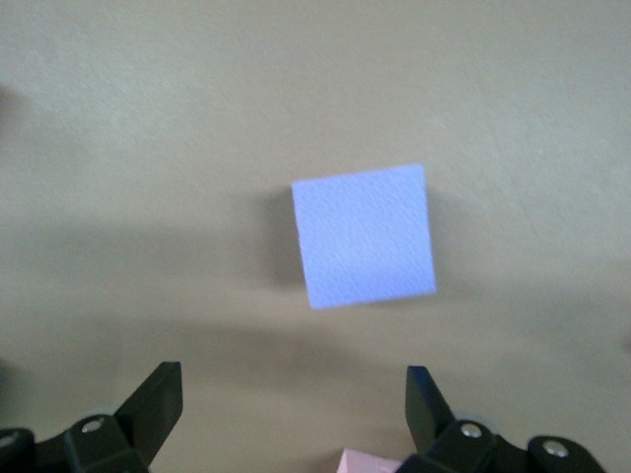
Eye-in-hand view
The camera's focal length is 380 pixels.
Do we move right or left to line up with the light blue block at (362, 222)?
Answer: right
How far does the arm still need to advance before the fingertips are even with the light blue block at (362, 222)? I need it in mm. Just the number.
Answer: 12
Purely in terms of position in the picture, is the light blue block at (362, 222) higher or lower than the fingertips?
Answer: higher
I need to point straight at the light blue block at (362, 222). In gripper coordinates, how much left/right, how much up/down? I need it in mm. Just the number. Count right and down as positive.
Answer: [30, -70]
